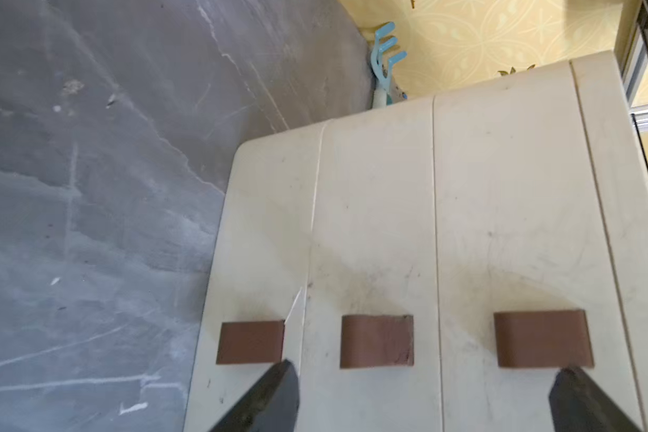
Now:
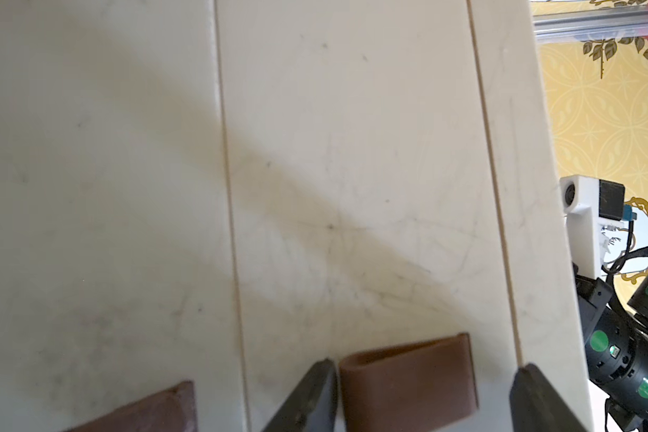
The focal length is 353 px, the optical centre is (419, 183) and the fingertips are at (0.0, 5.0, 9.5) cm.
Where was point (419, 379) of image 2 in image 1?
[547, 330]
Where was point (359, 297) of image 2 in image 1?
[507, 278]
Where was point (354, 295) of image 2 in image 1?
[503, 276]
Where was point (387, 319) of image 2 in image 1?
[525, 293]
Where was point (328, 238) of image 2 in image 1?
[488, 240]
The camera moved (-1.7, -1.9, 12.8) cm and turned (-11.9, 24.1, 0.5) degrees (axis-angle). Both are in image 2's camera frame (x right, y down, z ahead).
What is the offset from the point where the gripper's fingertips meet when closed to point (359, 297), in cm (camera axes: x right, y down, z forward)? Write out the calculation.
Match in image 1: (507, 278)
Lens distortion: small
Without the rotation = (507, 278) rotated by (11.9, -24.1, -0.5) degrees = (356, 201)
Disparity in y = 201 - 297 = -96 px
Pixels from centre = 201 - 183 = 18 px
Depth = (focal length · move down - pixels from centre · move ahead) / disparity = (353 · (-1.9) - 18 · 12.8) / (-96) = (-670.7 - 230.4) / (-96) = -901.1 / (-96) = 9.4 cm
Right of the camera ≈ -1.6 cm
Down from the camera ≈ 2.8 cm
From the fingertips = (right, down, depth) - fingertips = (-1.6, 2.8, 9.4) - (0.0, 5.0, 9.5) = (-1.6, -2.2, -0.1) cm
Would the fingertips close on that exact spot? no
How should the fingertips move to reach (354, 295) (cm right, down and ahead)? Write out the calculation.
Match in image 1: (503, 276)
Lens distortion: small
Without the rotation = (503, 276) rotated by (11.9, -24.1, -0.5) degrees = (352, 199)
Disparity in y = 199 - 295 = -96 px
Pixels from centre = 199 - 183 = 16 px
Depth = (focal length · move down - pixels from centre · move ahead) / disparity = (353 · (-1.9) - 16 · 12.8) / (-96) = (-670.7 - 204.8) / (-96) = -875.5 / (-96) = 9.1 cm
Right of the camera ≈ -1.7 cm
Down from the camera ≈ 2.7 cm
From the fingertips = (right, down, depth) - fingertips = (-1.7, 2.7, 9.1) - (0.0, 5.0, 9.5) = (-1.7, -2.3, -0.4) cm
Would the fingertips close on that exact spot? no
